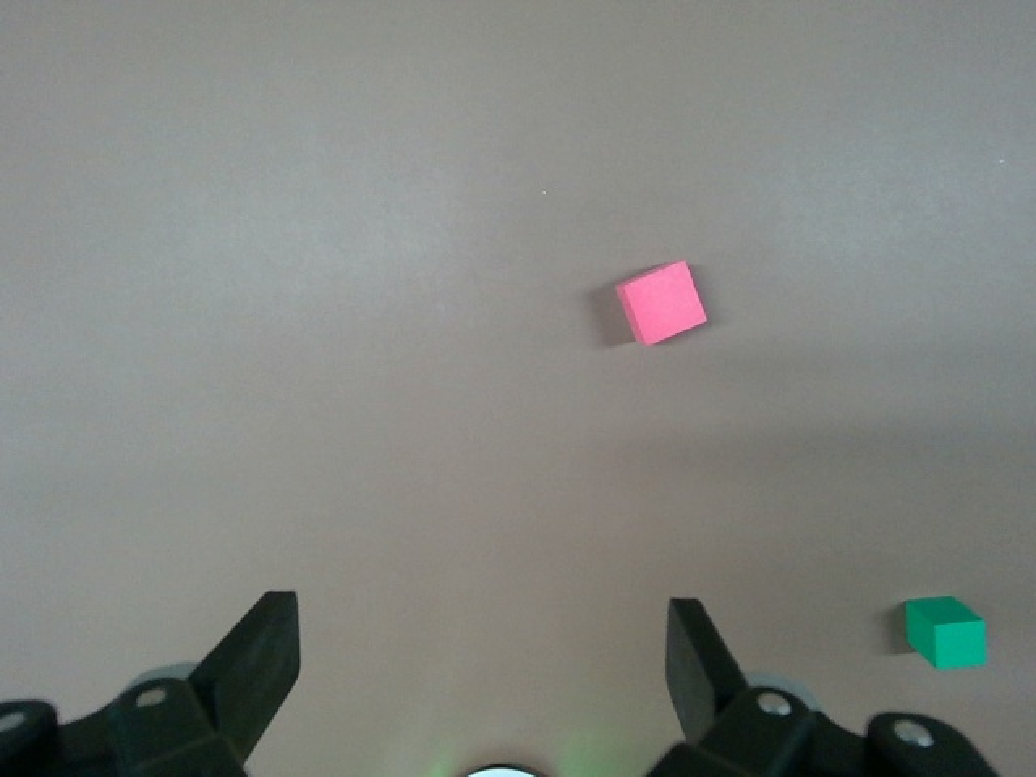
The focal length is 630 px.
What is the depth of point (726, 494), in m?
0.655
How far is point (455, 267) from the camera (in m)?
0.624
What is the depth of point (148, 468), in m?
0.670
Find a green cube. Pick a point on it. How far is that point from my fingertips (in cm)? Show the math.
Where the fingertips would meet: at (483, 632), depth ≈ 16.4 cm
Green cube: at (944, 630), depth ≈ 62.1 cm
Ahead = object depth - fingertip depth = 62.1 - 16.4 = 45.7 cm
Right of the fingertips ≈ 43.1 cm
Down from the fingertips ≈ 17.3 cm
Distance = √(ahead² + right² + down²) = √(45.7² + 43.1² + 17.3²) = 65.2 cm
